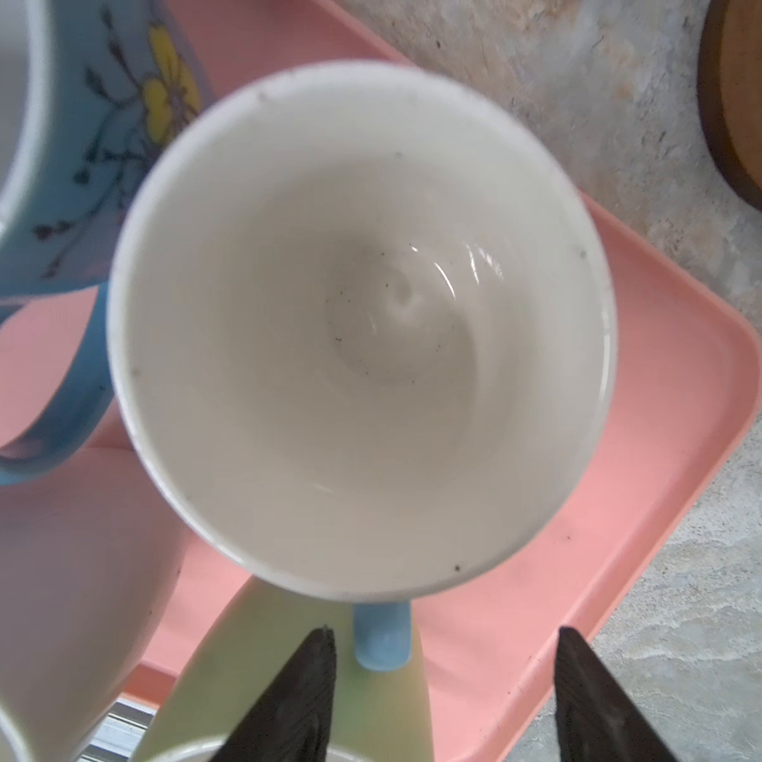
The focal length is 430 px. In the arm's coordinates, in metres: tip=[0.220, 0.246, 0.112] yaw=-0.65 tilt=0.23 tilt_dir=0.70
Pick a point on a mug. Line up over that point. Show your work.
Mug: at (31, 101)
Going straight down, the gripper lands at: (418, 473)
Gap right in the picture: about -0.054 m
Gap up in the picture: about 0.096 m
Picture right, in the arm's axes = (cos(yaw), sin(yaw)) = (cos(-0.65), sin(-0.65)) = (0.796, -0.605)
Picture up, in the arm's axes = (-sin(yaw), cos(yaw)) = (0.605, 0.796)
Move = gap right * picture right + gap up * picture up = -0.054 * (0.796, -0.605) + 0.096 * (0.605, 0.796) = (0.015, 0.109) m
Goal = tip + move = (0.220, 0.246) + (0.015, 0.109) = (0.235, 0.355) m
Distance to move = sqrt(0.015^2 + 0.109^2) = 0.110 m
Lined up before moving (within 0.02 m)? 0.110 >= 0.02, so no
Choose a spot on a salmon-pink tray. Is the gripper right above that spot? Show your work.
Salmon-pink tray: at (691, 371)
Going straight down, the gripper lands at: (418, 473)
Gap right in the picture: about 0.118 m
Gap up in the picture: about 0.042 m
Picture right, in the arm's axes = (cos(yaw), sin(yaw)) = (cos(-0.65), sin(-0.65)) = (0.796, -0.605)
Picture up, in the arm's axes = (-sin(yaw), cos(yaw)) = (0.605, 0.796)
Move = gap right * picture right + gap up * picture up = 0.118 * (0.796, -0.605) + 0.042 * (0.605, 0.796) = (0.119, -0.038) m
Goal = tip + move = (0.220, 0.246) + (0.119, -0.038) = (0.339, 0.208) m
Distance to move = sqrt(0.119^2 + (-0.038)^2) = 0.125 m
Lined up (within 0.02 m)? 0.125 >= 0.02, so no
